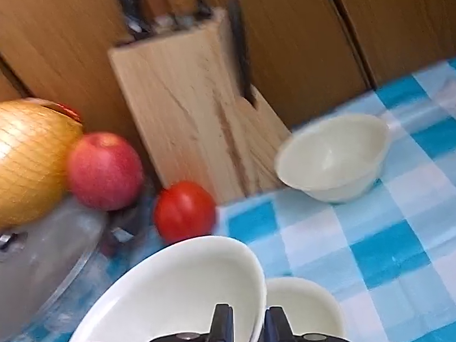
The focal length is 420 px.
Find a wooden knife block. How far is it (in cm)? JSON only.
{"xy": [202, 133], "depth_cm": 43.3}
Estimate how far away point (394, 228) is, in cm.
35.0
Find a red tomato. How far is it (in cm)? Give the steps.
Position in the image: (186, 210)
Edges: (153, 217), (215, 202)
Apparent size = √((215 - 153)² + (217 - 202)²) = 64 px
Actual size ≈ 6.8 cm
Distance = focal length · actual size / apparent size = 420 · 6.8 / 64 = 44.6 cm
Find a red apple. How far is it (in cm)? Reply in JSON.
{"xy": [104, 166], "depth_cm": 40.3}
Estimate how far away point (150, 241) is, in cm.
51.4
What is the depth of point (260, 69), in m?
0.484
